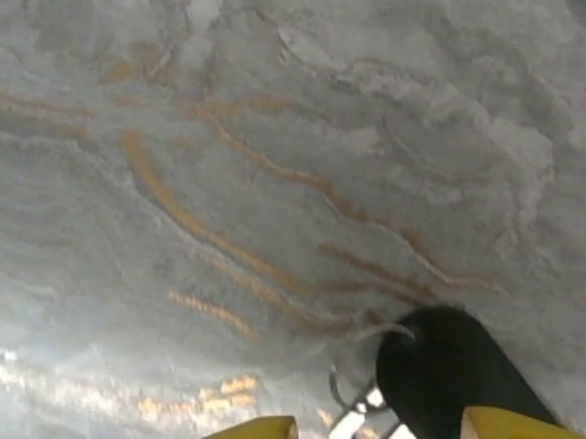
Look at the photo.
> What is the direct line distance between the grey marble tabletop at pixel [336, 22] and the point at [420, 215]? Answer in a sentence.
The straight-line distance between the grey marble tabletop at pixel [336, 22] and the point at [420, 215] is 0.037 metres.
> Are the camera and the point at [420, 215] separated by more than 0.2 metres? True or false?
false
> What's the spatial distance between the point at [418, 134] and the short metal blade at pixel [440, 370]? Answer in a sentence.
From the point at [418, 134] to the short metal blade at pixel [440, 370] it is 0.042 metres.
